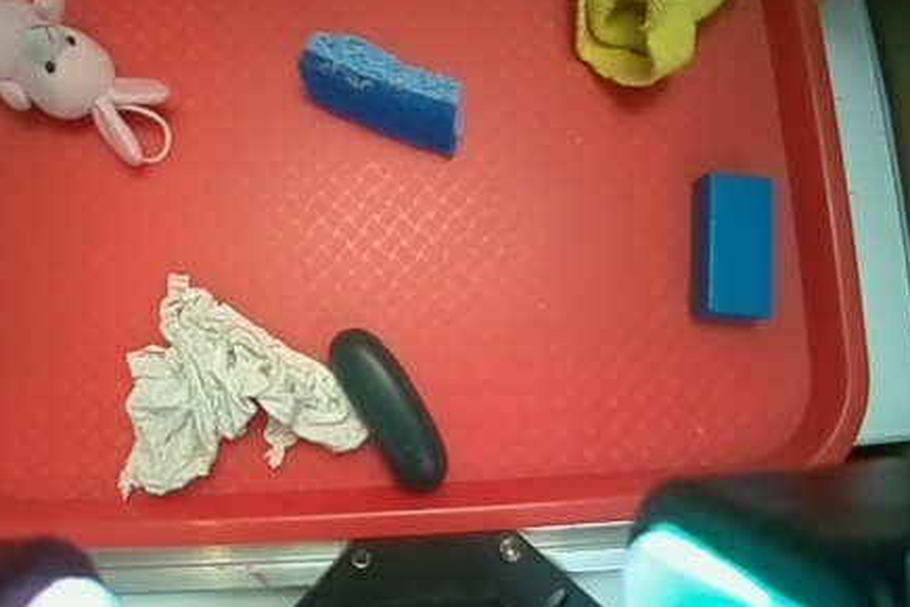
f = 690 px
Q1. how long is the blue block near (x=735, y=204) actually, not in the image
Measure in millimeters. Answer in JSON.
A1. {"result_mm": 67}

